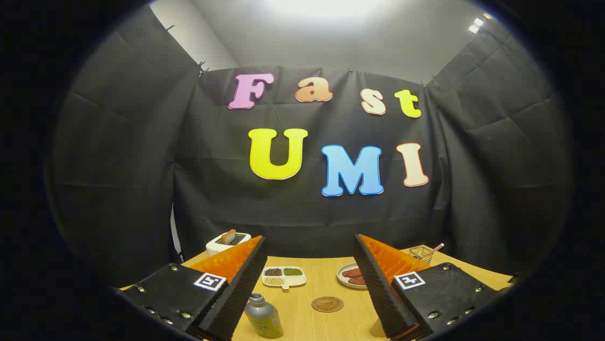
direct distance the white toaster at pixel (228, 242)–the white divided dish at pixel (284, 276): 25 cm
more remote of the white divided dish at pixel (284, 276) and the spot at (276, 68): the spot at (276, 68)
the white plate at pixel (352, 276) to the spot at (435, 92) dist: 148 cm
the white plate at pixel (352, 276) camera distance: 49 cm
